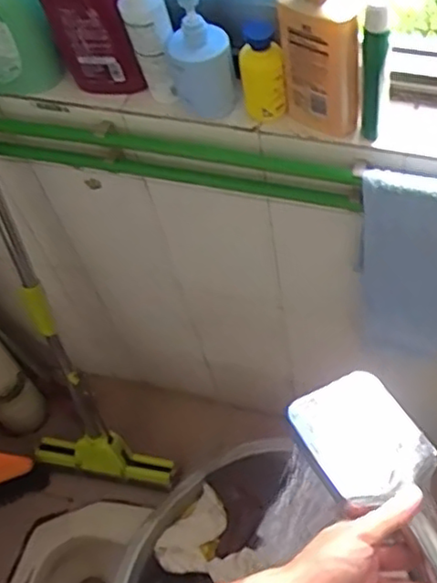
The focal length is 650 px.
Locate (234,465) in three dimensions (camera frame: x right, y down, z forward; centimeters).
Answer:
(4.3, 37.1, 143.5)

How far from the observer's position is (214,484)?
4.704ft

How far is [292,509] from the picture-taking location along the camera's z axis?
0.821m

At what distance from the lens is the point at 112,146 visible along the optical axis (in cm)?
96.2

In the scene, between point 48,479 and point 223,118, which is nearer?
point 223,118

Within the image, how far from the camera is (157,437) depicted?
1.696 m

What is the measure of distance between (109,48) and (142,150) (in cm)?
14.6

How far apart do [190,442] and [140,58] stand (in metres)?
1.056

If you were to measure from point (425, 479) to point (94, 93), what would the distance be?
69.0cm

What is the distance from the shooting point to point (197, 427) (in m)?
1.657

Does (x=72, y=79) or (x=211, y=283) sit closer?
(x=72, y=79)

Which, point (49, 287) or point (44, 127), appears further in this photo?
point (49, 287)

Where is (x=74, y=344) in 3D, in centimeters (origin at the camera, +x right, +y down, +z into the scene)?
(-31.0, 11.4, 154.4)

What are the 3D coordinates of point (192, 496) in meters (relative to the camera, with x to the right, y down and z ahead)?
(-0.047, 0.432, 1.438)

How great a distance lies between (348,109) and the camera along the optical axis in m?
0.804

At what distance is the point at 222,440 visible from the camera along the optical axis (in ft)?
5.395

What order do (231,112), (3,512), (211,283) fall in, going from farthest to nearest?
(3,512) > (211,283) > (231,112)

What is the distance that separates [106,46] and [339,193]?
363mm

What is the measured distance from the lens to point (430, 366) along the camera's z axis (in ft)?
3.714

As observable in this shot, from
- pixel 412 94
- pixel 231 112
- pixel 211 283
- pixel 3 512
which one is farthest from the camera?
pixel 3 512

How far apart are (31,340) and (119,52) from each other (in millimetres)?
812

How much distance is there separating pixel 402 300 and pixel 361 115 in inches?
13.32

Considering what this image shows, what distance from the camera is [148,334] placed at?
148.4 centimetres
